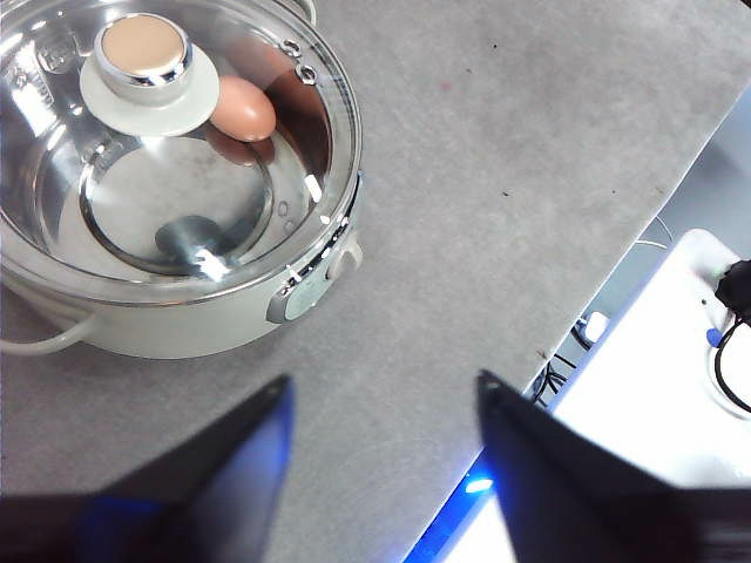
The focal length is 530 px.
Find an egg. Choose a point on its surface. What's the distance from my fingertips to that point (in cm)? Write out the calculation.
Where the fingertips would meet: at (383, 389), depth ≈ 13.3 cm
Egg: at (243, 109), depth ≈ 40.0 cm
Forward = object depth - fingertip depth = 40.0 - 13.3 = 26.7 cm
Right of the fingertips ≈ -10.5 cm
Down from the fingertips ≈ -15.6 cm
Distance = √(forward² + right² + down²) = √(26.7² + (-10.5)² + (-15.6)²) = 32.7 cm
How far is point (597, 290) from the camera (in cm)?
51.1
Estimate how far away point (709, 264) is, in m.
0.602
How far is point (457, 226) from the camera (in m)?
0.501
